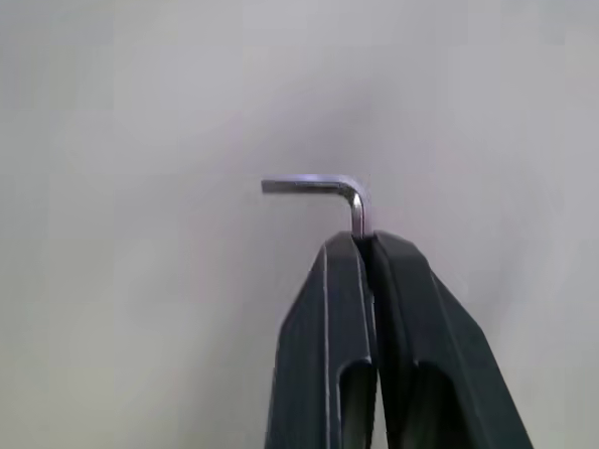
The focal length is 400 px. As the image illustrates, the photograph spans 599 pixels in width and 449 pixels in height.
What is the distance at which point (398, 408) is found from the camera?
63mm

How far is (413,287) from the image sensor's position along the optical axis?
6.9 centimetres

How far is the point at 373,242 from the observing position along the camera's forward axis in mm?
86

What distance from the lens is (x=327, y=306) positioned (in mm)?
67

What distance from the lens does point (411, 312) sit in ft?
0.212

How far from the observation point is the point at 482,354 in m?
0.061
